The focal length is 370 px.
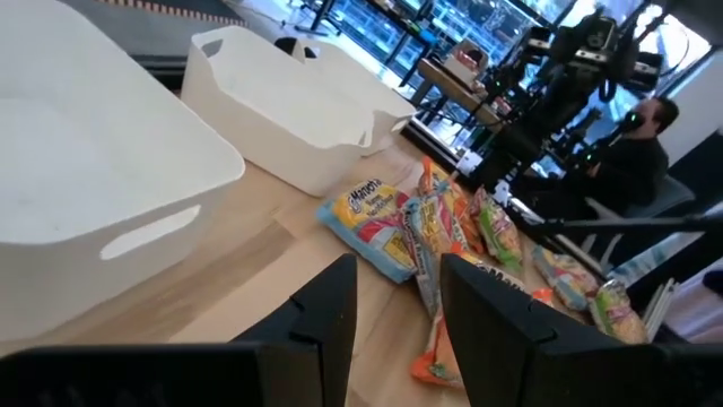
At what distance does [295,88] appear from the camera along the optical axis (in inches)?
17.95

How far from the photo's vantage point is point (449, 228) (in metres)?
0.389

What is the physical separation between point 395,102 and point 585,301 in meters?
0.443

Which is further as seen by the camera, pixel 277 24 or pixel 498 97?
pixel 277 24

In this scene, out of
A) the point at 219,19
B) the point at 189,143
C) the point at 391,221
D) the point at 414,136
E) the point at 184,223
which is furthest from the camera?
the point at 219,19

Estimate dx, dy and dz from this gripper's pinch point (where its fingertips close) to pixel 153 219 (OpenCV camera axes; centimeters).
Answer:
(-11.4, -1.3, 6.8)

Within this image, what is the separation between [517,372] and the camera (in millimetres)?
63

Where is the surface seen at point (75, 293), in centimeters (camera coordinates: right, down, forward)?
(-13.7, 4.0, 17.1)

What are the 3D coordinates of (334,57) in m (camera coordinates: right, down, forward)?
(-0.053, -0.265, 0.641)

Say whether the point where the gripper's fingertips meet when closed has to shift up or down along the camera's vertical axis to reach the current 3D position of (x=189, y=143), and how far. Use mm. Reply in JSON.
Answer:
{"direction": "up", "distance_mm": 63}

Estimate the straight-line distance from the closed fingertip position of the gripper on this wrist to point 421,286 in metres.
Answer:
0.258

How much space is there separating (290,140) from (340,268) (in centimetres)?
28.5

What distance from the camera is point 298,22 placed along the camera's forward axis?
429.7cm

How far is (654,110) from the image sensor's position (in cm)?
173.0

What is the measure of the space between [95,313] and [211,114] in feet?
0.704

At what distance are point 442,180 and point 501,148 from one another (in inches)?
7.85

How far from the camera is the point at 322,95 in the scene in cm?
46.1

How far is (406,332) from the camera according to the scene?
0.320 m

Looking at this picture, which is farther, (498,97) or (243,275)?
(498,97)

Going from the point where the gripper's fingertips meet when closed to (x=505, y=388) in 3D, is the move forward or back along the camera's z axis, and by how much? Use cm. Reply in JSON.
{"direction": "back", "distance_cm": 4.2}

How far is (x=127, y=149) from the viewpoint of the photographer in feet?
0.885

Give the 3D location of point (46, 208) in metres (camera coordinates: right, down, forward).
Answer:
(-0.192, 0.000, 0.218)

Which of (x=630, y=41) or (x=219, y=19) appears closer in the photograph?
(x=630, y=41)

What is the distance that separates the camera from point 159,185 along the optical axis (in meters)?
0.268

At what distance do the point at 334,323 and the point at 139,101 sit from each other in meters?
0.254

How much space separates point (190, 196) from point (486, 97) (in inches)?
80.01

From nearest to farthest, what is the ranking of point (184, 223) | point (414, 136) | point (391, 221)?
point (184, 223) < point (391, 221) < point (414, 136)
